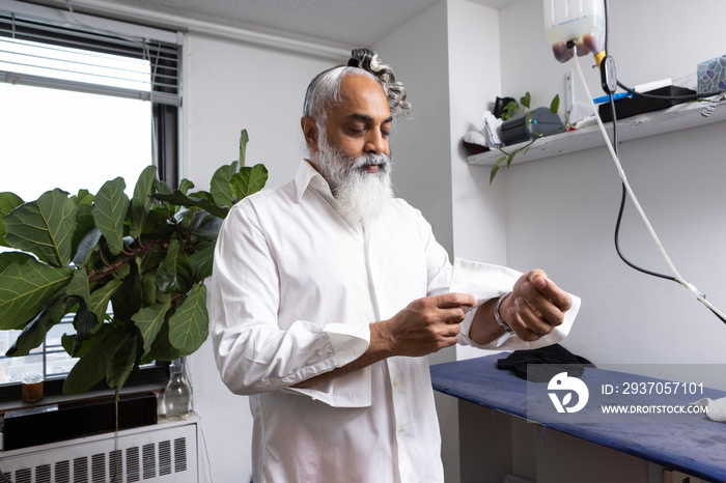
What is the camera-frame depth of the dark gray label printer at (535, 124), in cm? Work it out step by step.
Opposite edges: (498, 133), (560, 117)
Real size across the line of sight ≈ 27.9 cm
Size in the image = √((560 - 498)² + (133 - 117)²) = 64 px
Focal length ≈ 480 px
Depth = focal length · real size / size in the image = 480 · 27.9 / 64 = 209.2 cm
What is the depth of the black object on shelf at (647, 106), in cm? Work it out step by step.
Opposite edges: (600, 116), (694, 91)
Real size across the line of sight ≈ 33.1 cm
Size in the image = √((694 - 600)² + (116 - 91)²) = 97 px
Depth = focal length · real size / size in the image = 480 · 33.1 / 97 = 163.8 cm
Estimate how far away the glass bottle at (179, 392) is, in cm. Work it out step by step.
Opposite edges: (177, 358), (177, 420)
Real size across the line of sight ≈ 29.7 cm
Size in the image = 420 - 358 = 62 px
Depth = focal length · real size / size in the image = 480 · 29.7 / 62 = 229.9 cm
